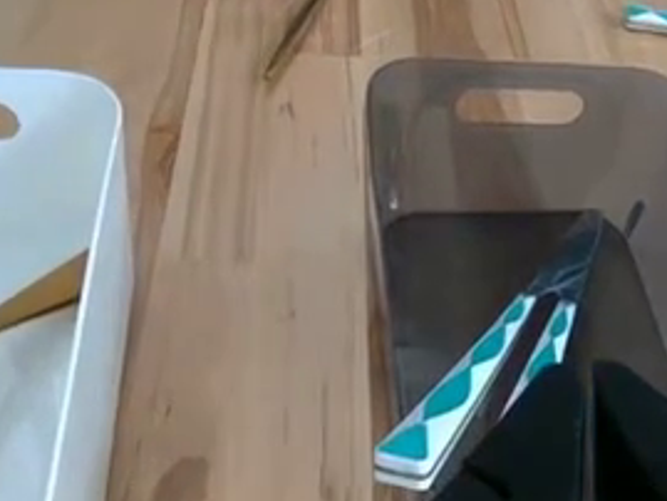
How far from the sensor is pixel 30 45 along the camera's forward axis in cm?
45.5

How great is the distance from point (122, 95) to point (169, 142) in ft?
0.137

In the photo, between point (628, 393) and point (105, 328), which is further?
point (105, 328)

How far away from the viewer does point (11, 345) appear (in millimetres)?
329

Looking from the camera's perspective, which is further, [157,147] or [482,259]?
[157,147]

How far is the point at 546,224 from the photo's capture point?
381 mm

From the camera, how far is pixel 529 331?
0.272m

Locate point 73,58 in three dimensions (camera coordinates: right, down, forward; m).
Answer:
(-0.129, -0.098, 0.451)

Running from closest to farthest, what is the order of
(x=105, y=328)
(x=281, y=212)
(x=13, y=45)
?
1. (x=105, y=328)
2. (x=281, y=212)
3. (x=13, y=45)

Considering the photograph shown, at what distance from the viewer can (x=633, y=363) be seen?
0.329m

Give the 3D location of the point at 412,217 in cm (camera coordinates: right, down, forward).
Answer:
(3.9, -1.6, 38.3)

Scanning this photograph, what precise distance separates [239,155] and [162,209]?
0.048 meters

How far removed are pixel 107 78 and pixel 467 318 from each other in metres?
0.226

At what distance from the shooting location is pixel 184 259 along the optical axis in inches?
14.26

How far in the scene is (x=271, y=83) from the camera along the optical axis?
44.3 centimetres

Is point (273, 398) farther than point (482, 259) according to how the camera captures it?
No

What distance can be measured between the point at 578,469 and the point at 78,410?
191mm

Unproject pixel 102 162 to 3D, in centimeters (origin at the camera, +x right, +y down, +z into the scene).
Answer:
(-8.4, -3.3, 32.7)

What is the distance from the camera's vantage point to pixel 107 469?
29.0cm

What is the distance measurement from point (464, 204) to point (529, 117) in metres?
0.082

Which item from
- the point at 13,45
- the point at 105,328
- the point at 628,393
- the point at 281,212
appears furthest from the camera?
the point at 13,45

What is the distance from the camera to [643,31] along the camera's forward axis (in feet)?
1.637

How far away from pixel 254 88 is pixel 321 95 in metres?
0.035
